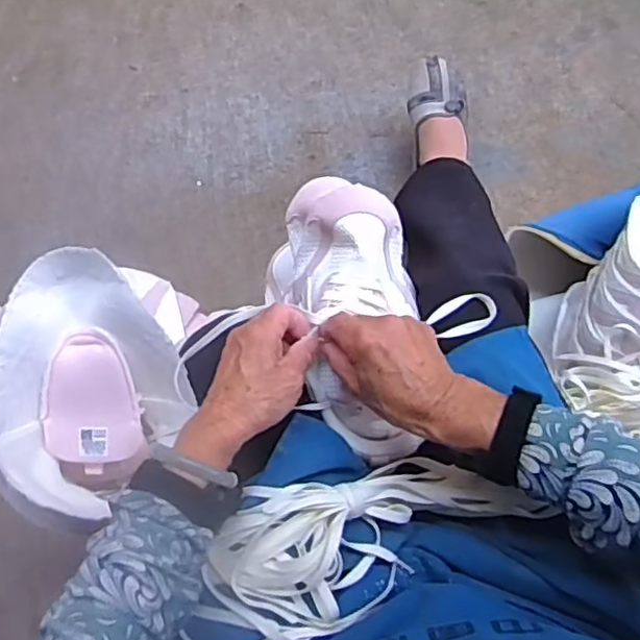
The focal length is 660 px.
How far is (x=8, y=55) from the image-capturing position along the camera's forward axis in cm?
107.3

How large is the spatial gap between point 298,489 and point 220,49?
808 mm

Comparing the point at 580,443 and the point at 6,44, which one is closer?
the point at 580,443

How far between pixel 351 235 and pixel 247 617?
0.313 meters

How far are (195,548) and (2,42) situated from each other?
98.3 cm

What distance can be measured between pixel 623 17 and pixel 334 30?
48.5 centimetres

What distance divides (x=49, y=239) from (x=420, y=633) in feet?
2.631

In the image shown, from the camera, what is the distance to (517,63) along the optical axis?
1.073 m

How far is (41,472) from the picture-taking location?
570mm

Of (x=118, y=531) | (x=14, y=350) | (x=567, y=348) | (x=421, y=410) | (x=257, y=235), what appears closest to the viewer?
(x=118, y=531)

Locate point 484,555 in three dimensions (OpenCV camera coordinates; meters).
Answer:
(0.129, 0.184, 0.529)

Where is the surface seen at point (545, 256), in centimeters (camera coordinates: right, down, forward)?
(30.4, -8.5, 89.5)

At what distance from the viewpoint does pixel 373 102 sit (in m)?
1.056

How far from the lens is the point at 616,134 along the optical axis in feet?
3.413

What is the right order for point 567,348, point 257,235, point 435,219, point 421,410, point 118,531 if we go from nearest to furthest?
point 118,531
point 421,410
point 435,219
point 567,348
point 257,235

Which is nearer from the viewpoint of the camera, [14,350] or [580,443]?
[580,443]

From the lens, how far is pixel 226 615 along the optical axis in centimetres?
50.7

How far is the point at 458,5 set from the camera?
1103 millimetres

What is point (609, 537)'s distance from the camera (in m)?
0.432

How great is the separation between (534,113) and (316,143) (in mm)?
351

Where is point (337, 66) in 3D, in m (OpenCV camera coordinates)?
(0.028, -0.415, 1.071)

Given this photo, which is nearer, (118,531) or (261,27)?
(118,531)

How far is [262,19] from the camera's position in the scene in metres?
1.086
